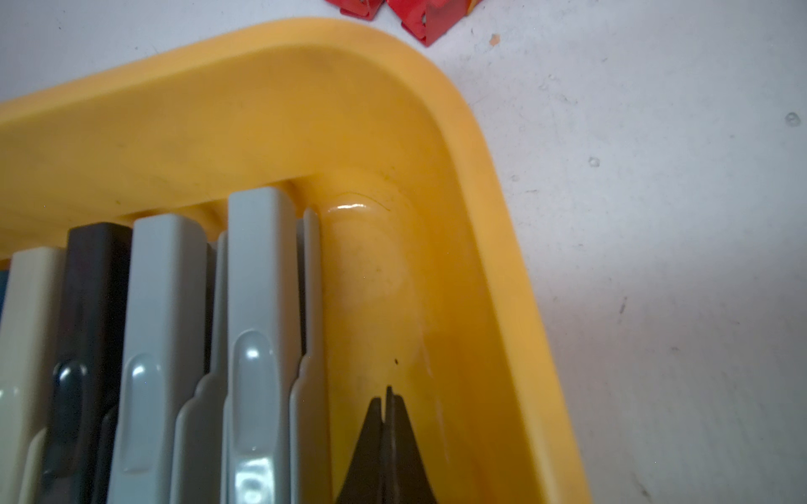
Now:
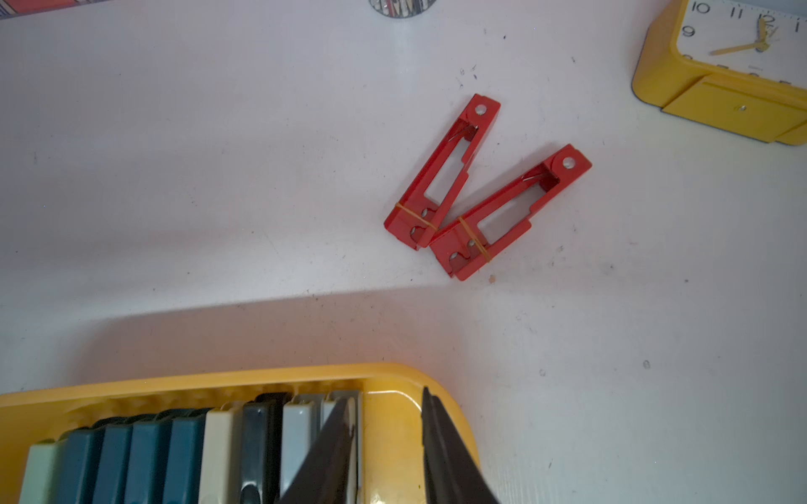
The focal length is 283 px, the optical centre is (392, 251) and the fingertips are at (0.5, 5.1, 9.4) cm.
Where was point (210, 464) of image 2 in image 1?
[9, 335]
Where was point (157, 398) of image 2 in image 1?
out of view
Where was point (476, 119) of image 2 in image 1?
out of view
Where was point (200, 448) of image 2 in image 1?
[2, 313]
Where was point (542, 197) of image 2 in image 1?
out of view
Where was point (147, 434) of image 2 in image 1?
out of view
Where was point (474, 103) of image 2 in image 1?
out of view
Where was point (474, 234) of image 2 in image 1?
out of view
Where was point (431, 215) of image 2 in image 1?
out of view
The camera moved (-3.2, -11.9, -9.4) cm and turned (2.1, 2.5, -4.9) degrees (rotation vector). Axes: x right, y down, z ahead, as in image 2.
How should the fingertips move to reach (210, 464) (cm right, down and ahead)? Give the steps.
Same point in image 1: (9, 335)
Lens distortion: small
Corrected for the turn = (9, 335) rotated by (-2.1, -2.5, 4.9) degrees = (-39, 316)
Disparity in x = -39 - 210 = -249 px
Pixels from centre = -39 - 392 = -431 px
Depth = (focal length · move right - pixels from centre · move ahead) / disparity = (283 · (-3.2) - (-431) · (-9.4)) / (-249) = (-905.6 - 4051.4) / (-249) = -4957 / (-249) = 19.9 cm
Right of the camera ≈ -12.8 cm
Down from the camera ≈ 14.0 cm
Offset = (right, down, depth) - fingertips = (-12.8, 14.0, 19.9) - (0.5, 5.1, 9.4) = (-13.3, 8.9, 10.5) cm
Would closing now pinch that exact spot? no
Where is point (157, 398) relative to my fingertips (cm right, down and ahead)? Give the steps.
Same point in image 1: out of view, so can't triangulate
Depth by eye ≈ 23.1 cm
Right of the camera ≈ -19.2 cm
Down from the camera ≈ 11.2 cm
Offset = (right, down, depth) - fingertips = (-19.2, 11.2, 23.1) - (0.5, 5.1, 9.4) = (-19.7, 6.1, 13.7) cm
Would closing now pinch that exact spot? no
